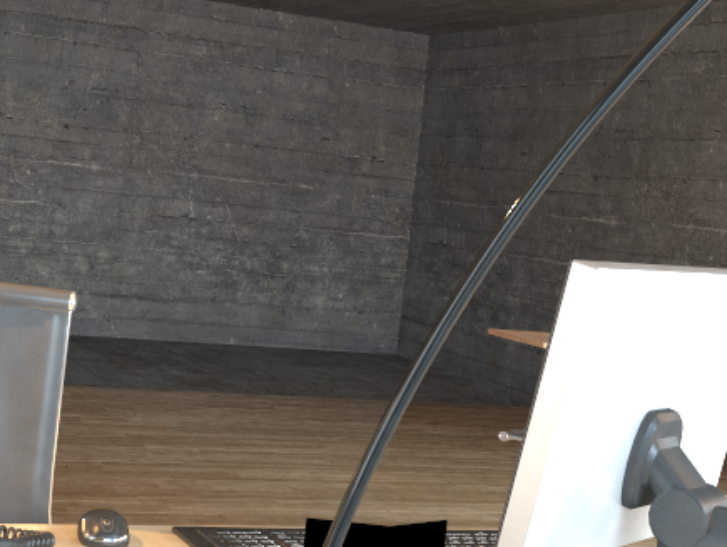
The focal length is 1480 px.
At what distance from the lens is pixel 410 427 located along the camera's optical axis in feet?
25.4

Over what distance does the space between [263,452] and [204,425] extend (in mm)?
614

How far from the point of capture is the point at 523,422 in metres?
8.40

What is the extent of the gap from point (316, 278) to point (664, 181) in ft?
11.6

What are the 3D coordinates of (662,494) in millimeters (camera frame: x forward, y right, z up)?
(1584, 313, -229)

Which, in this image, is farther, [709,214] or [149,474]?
[709,214]

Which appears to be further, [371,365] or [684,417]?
[371,365]

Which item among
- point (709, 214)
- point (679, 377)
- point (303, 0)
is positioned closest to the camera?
point (679, 377)

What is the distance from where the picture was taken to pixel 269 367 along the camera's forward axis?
10280 millimetres

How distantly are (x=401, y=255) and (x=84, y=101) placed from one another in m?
2.88

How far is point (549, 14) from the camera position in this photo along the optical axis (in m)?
9.89

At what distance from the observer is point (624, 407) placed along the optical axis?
1.55 m

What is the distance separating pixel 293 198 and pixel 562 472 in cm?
1010

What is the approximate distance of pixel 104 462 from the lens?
5.94 m

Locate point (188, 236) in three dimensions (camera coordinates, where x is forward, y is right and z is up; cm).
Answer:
(1118, -133, 28)

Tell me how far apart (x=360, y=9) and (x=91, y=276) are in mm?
2799

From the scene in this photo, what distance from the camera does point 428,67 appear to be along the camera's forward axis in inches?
467

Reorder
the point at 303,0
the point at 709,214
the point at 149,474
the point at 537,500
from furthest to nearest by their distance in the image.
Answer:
the point at 303,0, the point at 709,214, the point at 149,474, the point at 537,500

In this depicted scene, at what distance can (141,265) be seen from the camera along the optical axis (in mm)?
11054

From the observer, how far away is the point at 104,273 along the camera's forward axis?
1094 centimetres

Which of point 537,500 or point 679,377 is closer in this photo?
point 537,500

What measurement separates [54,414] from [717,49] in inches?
289

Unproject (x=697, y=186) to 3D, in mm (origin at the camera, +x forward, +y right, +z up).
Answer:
(8660, 1946, 512)
